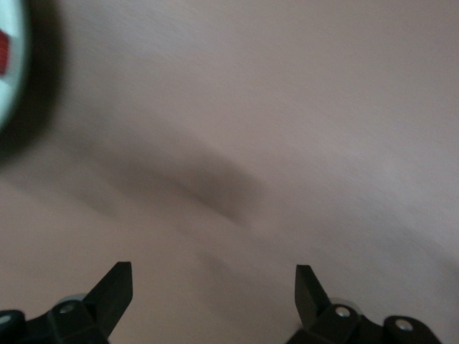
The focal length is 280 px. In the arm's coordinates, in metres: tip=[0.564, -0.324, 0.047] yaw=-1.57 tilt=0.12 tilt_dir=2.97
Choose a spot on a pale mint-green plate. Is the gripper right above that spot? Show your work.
Pale mint-green plate: pixel (15, 78)
Where the gripper would land: (219, 240)
Error right in the image ~ -0.121 m
Error up in the image ~ 0.121 m
Image right, in the arm's axes = (cos(yaw), sin(yaw)) = (cos(-1.57), sin(-1.57)) = (0.001, -1.000)
Image up, in the arm's axes = (-sin(yaw), cos(yaw)) = (1.000, 0.001)
Move = error right * image right + error up * image up = -0.121 * (0.001, -1.000) + 0.121 * (1.000, 0.001) = (0.121, 0.121) m
Goal = tip + move = (0.564, -0.324) + (0.121, 0.121) = (0.685, -0.203) m
Distance to move = sqrt(0.121**2 + 0.121**2) = 0.171 m
Lined up (within 0.02 m)? 0.171 >= 0.02, so no
